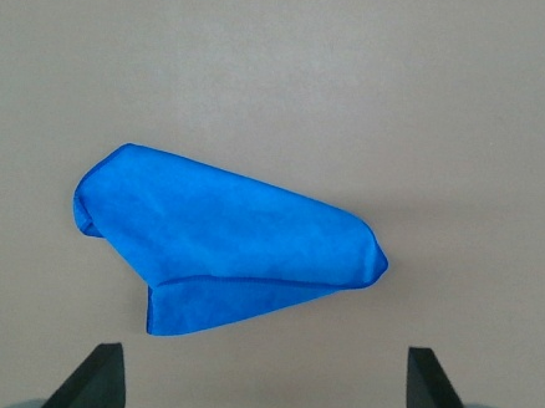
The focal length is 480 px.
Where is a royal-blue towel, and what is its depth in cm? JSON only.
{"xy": [228, 248], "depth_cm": 55.9}
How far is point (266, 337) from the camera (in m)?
0.576
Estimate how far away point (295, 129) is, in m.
0.548
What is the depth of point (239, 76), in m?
0.539
